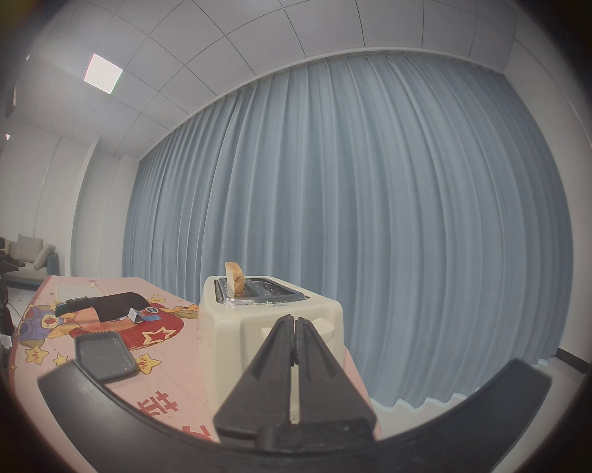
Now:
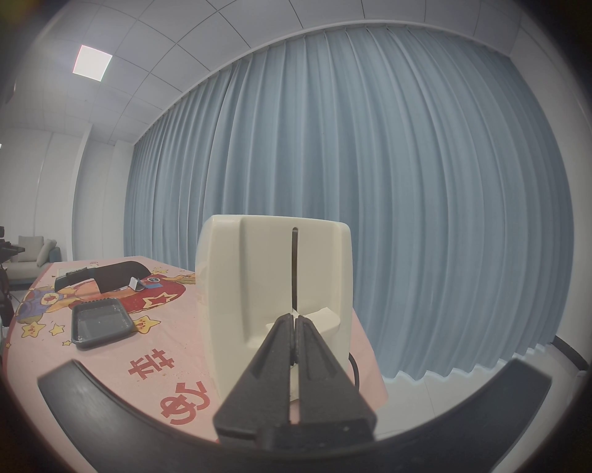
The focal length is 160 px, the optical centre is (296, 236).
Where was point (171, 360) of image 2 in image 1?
[175, 404]
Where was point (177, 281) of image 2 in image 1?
[175, 314]
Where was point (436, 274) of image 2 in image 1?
[435, 304]
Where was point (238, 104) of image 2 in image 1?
[242, 131]
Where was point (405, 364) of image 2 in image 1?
[404, 392]
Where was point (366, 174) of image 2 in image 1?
[365, 205]
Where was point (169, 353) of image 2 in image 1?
[172, 396]
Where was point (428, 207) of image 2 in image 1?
[426, 237]
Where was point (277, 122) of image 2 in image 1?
[279, 151]
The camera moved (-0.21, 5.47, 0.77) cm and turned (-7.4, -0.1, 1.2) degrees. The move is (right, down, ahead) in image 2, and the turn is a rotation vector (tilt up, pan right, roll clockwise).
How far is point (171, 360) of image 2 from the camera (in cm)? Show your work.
Match in image 1: (175, 404)
Lens distortion: too large to triangulate
Estimated depth ≈ 12.5 cm
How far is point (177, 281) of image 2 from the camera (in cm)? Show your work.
Match in image 1: (175, 314)
Lens distortion: too large to triangulate
Estimated depth ≈ 40.2 cm
